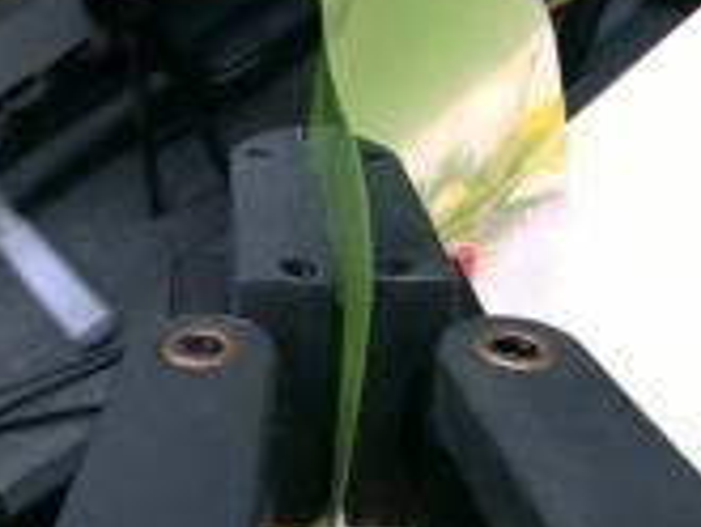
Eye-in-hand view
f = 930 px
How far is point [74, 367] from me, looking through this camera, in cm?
approximately 131.6 cm

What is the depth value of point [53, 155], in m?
approximately 1.740 m

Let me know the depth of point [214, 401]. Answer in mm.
approximately 70 mm

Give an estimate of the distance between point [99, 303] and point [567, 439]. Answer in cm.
approximately 134.9 cm

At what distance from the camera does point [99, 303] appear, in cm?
approximately 135.8 cm

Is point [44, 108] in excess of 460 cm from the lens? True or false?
false

